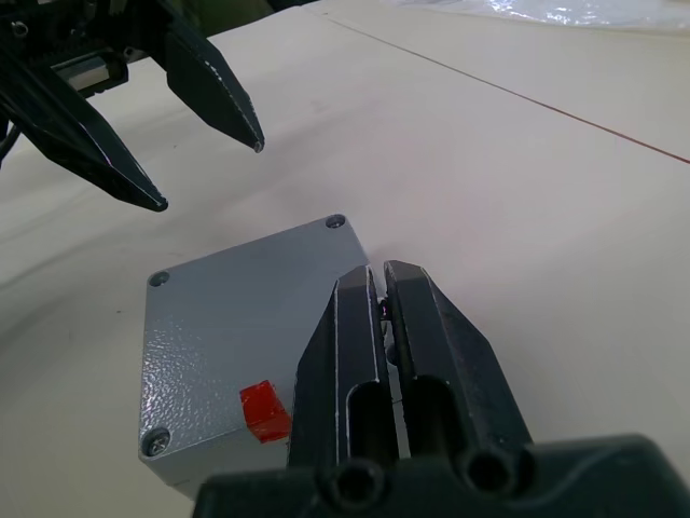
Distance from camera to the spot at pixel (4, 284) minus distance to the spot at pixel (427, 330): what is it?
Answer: around 150 mm
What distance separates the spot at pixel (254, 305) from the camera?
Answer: around 124 mm
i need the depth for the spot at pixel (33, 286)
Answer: around 219 mm
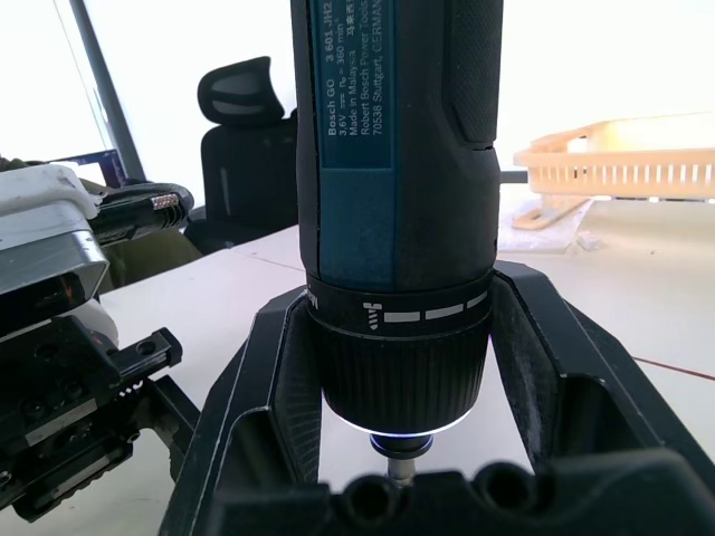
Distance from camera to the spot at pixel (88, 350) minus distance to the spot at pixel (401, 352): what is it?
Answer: around 54 mm
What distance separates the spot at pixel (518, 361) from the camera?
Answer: around 72 mm
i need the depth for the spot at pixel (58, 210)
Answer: around 93 mm
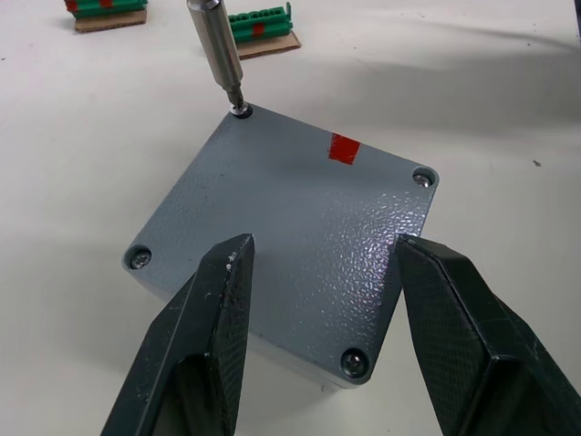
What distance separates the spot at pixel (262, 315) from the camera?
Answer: around 96 mm
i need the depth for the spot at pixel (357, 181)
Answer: around 118 mm
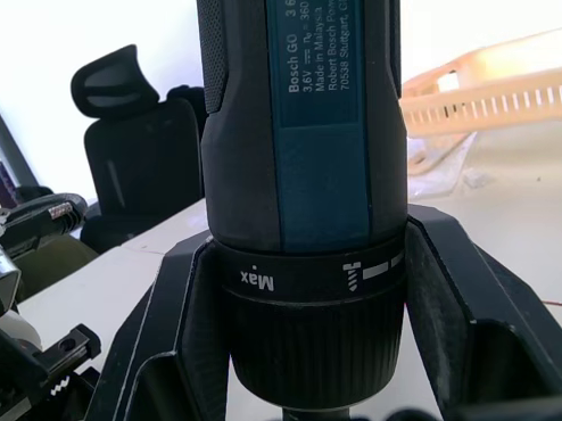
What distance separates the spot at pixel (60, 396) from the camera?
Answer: around 148 mm
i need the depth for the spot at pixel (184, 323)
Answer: around 64 mm
